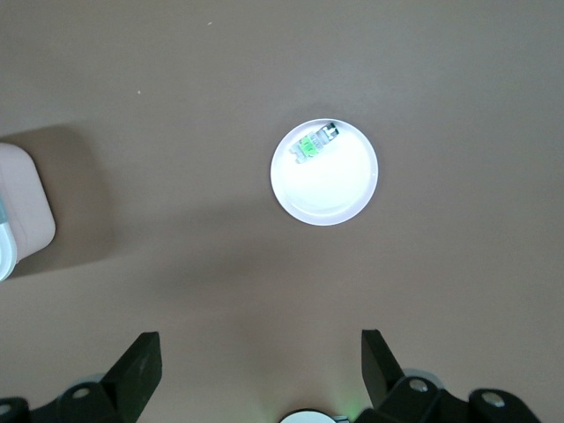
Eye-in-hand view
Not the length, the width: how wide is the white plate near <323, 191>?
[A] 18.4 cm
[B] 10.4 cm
A

